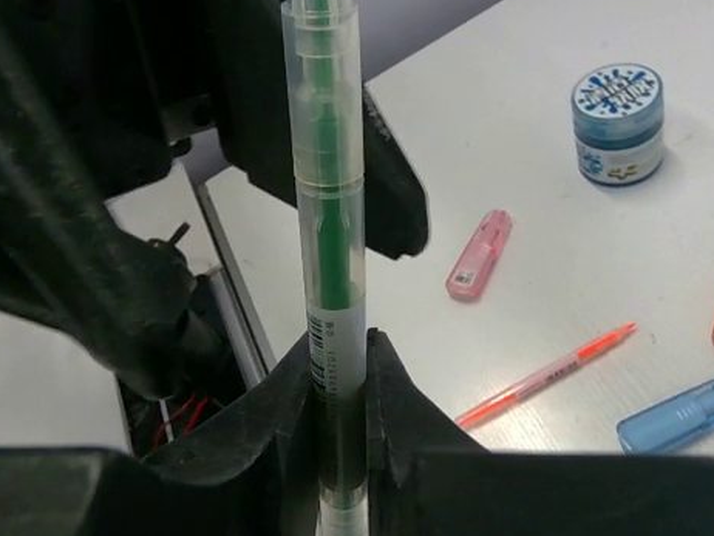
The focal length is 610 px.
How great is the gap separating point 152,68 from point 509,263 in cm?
36.7

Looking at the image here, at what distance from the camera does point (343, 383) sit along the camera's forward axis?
0.109 meters

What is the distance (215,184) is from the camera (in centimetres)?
67.7

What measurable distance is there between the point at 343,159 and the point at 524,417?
34.4 cm

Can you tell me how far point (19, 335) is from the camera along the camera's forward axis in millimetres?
640

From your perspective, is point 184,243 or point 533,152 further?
point 184,243

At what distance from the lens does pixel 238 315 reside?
1.772 ft

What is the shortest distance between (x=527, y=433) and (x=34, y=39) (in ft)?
1.145

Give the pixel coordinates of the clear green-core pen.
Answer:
(320, 179)

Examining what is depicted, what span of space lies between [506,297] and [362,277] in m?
0.369

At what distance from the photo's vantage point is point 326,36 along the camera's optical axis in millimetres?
78

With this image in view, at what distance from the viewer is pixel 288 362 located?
0.386 ft

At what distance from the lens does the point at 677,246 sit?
1.387ft

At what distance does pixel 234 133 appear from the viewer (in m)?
0.140

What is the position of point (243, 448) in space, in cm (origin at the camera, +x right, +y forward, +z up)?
(-1.5, 7.8, -2.3)

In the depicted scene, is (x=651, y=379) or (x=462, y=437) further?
(x=651, y=379)

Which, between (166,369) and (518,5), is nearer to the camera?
(166,369)

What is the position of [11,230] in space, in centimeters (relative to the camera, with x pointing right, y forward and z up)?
(-6.0, 10.6, 0.6)
